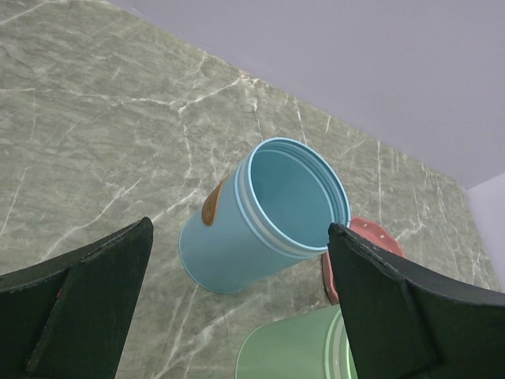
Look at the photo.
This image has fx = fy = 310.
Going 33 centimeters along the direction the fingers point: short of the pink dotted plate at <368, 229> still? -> No.
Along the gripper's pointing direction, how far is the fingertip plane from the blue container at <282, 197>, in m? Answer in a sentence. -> Measured along the approach axis, the fingertips are short of the blue container at <282, 197> by 0.127 meters.
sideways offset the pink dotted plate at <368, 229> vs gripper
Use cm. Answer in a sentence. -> Relative to the jaws, the side-to-side position of the pink dotted plate at <368, 229> is 19.8 centimeters to the right.
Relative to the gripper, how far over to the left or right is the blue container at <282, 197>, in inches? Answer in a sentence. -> Measured sideways from the fingers, the position of the blue container at <282, 197> is 1.5 inches to the right.
